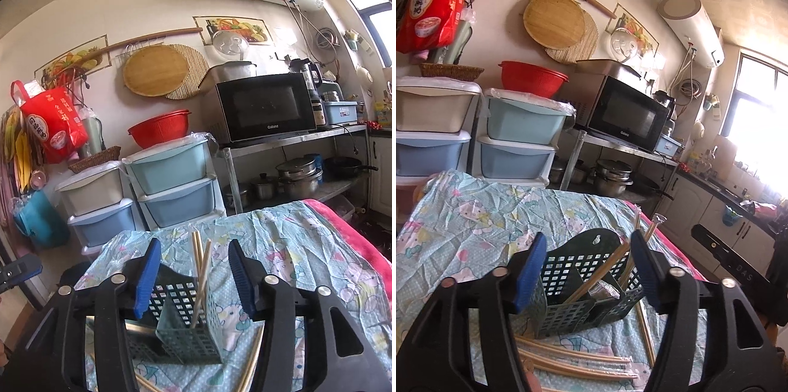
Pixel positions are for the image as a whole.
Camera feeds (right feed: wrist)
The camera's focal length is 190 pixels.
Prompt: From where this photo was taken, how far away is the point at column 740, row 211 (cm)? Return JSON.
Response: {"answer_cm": 115.0}

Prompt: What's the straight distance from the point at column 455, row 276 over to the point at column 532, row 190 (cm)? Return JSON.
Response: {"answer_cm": 40.5}

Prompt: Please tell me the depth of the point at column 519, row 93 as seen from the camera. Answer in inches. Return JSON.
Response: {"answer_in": 20.2}

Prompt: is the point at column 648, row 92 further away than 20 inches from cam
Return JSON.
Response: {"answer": true}

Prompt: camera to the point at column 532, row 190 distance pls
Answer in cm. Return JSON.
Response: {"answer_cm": 59.9}

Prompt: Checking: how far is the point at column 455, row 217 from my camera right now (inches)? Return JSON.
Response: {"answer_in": 13.4}

